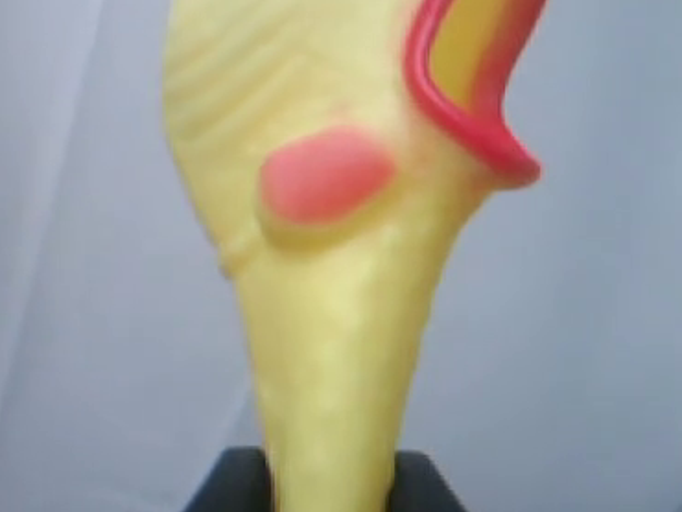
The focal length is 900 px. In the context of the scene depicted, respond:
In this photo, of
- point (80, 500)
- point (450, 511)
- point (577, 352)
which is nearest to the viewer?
point (450, 511)

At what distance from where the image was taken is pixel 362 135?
102 mm

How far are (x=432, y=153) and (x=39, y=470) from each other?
36.1 cm

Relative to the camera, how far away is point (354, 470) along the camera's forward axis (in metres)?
0.10

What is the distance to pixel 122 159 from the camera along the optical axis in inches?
13.98

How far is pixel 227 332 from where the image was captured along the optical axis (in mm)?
379

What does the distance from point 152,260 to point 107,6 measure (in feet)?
0.33

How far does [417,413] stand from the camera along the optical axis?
387mm

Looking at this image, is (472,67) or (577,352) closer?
(472,67)

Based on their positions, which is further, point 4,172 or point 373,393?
point 4,172

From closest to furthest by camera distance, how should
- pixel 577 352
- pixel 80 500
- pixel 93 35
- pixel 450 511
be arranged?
pixel 450 511, pixel 93 35, pixel 577 352, pixel 80 500

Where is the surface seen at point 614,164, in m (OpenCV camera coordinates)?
(0.102, -0.034, 0.344)

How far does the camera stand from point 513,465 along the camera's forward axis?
396mm

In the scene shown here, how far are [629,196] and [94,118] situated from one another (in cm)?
20.6

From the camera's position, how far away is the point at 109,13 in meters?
0.34

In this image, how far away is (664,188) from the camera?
0.35 metres

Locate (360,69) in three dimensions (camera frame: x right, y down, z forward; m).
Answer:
(0.002, -0.021, 0.104)

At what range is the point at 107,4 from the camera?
33.4 cm

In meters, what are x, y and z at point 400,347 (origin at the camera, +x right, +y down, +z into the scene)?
(0.007, 0.011, 0.105)

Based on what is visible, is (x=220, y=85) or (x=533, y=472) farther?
(x=533, y=472)

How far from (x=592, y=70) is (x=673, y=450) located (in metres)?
0.17

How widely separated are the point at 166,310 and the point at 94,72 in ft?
0.33

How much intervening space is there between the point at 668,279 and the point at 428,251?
0.28 meters
